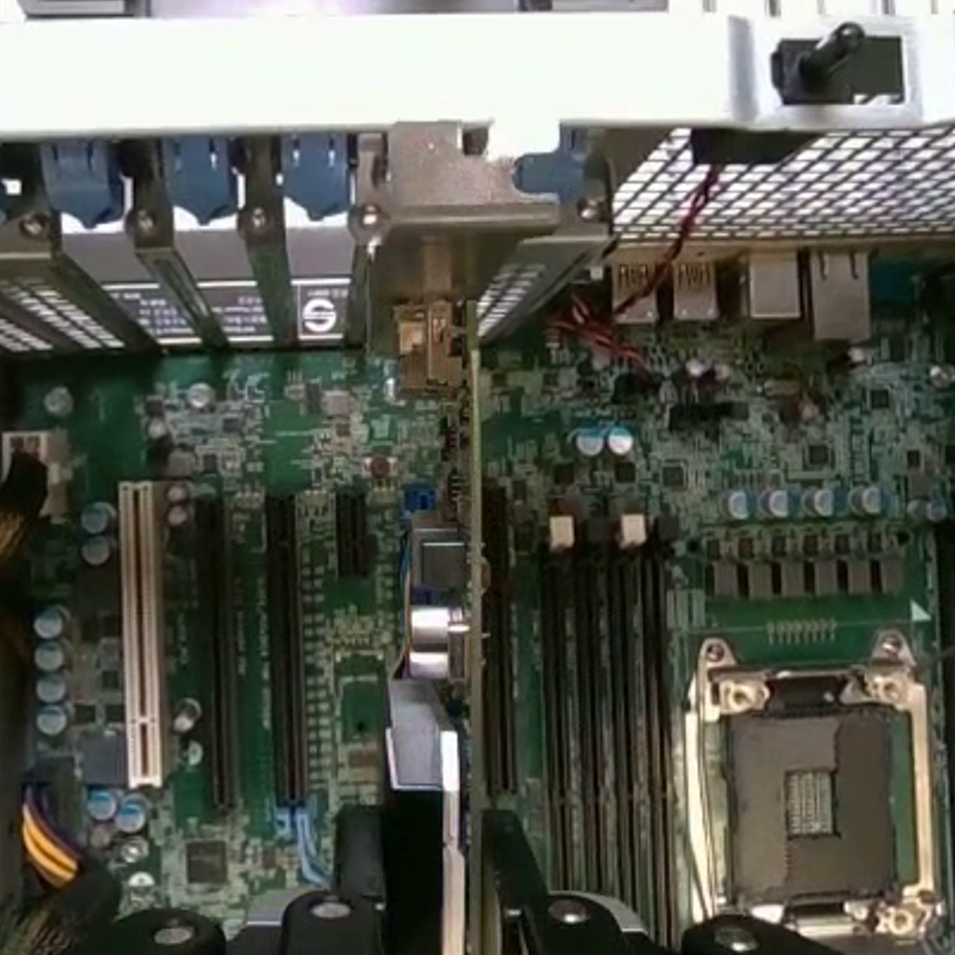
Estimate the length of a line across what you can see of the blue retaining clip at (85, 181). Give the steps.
Actual size: about 1.3 cm
Edges: (47, 188), (122, 176)
Size in pixels = sqrt((122 - 47)^2 + (188 - 176)^2) = 76 px
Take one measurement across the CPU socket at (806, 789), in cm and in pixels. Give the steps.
Actual size: about 7.6 cm
Edges: (687, 794), (930, 784)
Size in pixels = sqrt((930 - 687)^2 + (794 - 784)^2) = 243 px
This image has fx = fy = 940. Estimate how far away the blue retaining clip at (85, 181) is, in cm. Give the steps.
Depth = focal length * actual size / size in pixels = 940 * 1.3 / 76 = 16.1 cm
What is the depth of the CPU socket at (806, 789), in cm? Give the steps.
Depth = focal length * actual size / size in pixels = 940 * 7.6 / 243 = 29.4 cm
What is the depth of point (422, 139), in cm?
13.2
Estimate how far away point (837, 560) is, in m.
0.284
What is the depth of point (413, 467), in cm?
28.3
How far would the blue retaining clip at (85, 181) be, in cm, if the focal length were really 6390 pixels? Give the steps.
Depth = focal length * actual size / size in pixels = 6390 * 1.3 / 76 = 109.3 cm
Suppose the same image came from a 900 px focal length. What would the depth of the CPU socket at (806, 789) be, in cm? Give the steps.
Depth = focal length * actual size / size in pixels = 900 * 7.6 / 243 = 28.1 cm
